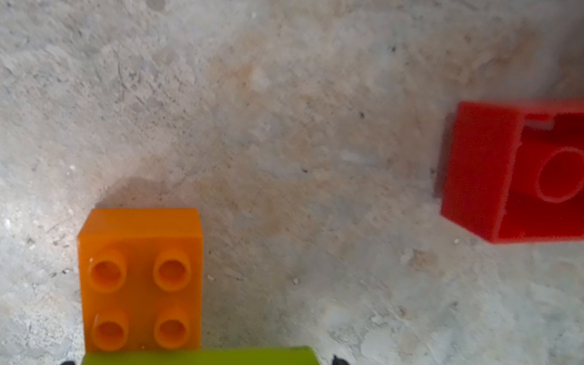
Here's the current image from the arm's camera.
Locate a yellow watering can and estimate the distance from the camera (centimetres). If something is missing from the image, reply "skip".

skip

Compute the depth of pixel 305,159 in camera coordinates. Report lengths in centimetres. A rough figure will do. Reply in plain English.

The picture puts pixel 305,159 at a depth of 11 cm.

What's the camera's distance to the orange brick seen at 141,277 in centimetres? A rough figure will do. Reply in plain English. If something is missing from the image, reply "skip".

The range from the camera to the orange brick seen at 141,277 is 8 cm.

